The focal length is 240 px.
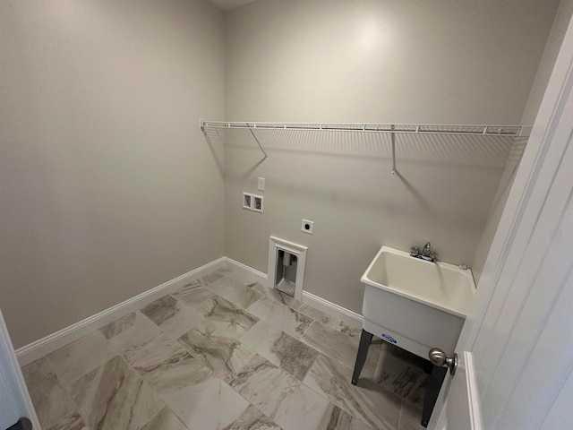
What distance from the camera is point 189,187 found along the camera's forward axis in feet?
7.49

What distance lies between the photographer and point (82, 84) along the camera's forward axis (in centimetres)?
149

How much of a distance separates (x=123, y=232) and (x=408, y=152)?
7.31 ft

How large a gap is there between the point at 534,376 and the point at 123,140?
224 centimetres

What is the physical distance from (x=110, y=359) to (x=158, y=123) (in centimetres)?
176

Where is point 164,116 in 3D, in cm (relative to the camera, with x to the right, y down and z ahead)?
(-100, -81, 194)

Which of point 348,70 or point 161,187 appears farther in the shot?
point 161,187

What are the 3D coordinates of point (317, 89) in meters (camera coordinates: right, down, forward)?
(0.24, -0.98, 1.84)

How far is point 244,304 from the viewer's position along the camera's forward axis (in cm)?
226

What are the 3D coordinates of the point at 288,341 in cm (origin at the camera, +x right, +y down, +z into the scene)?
(2, 100, 187)

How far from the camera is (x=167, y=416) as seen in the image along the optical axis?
1317mm

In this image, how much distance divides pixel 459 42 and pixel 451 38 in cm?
5

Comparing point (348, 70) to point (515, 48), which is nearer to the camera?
point (515, 48)

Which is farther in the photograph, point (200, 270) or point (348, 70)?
point (200, 270)

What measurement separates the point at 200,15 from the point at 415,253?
2577 mm

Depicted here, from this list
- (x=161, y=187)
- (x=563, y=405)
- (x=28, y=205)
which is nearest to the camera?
(x=563, y=405)

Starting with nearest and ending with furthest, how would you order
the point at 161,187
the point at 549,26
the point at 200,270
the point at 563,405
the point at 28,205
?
the point at 563,405, the point at 549,26, the point at 28,205, the point at 161,187, the point at 200,270

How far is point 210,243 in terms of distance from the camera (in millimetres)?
2660

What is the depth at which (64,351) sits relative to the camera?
1649 millimetres

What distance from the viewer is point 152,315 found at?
6.70 ft

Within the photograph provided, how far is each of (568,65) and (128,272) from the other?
2.55m

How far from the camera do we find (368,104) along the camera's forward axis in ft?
5.47

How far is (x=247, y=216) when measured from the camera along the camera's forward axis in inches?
99.8
